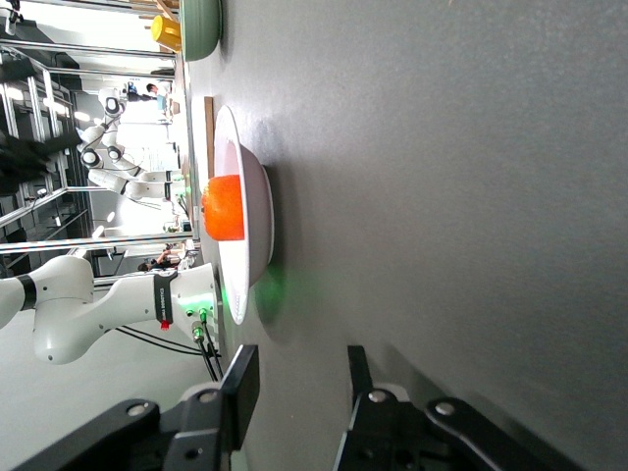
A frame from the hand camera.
closest to lens, point (454, 410) or the orange: point (454, 410)
lens-to-point (144, 282) distance: 90 cm
plate position in the image: (257, 210)
point (289, 222) depth estimate: 30 cm
